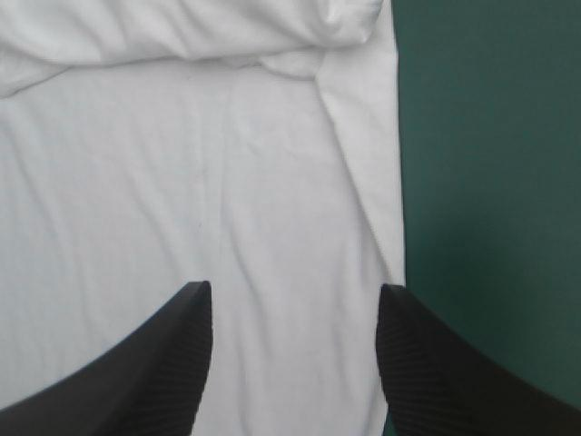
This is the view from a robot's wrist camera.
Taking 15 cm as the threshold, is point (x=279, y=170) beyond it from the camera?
Yes
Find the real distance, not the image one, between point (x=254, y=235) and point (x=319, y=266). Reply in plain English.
Measured point to point, point (x=254, y=235) and point (x=319, y=266) are 4.7 cm apart.
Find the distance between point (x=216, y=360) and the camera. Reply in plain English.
The camera is separated from point (x=216, y=360) by 29.2 cm.
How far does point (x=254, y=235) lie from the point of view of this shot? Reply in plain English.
The scene depth at point (x=254, y=235) is 28.7 cm.
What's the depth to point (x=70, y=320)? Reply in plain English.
Point (x=70, y=320) appears at a camera distance of 33.5 cm.
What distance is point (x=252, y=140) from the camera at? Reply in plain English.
Point (x=252, y=140) has a depth from the camera of 29.2 cm.
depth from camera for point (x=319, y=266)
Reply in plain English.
The picture puts point (x=319, y=266) at a depth of 27.1 cm.
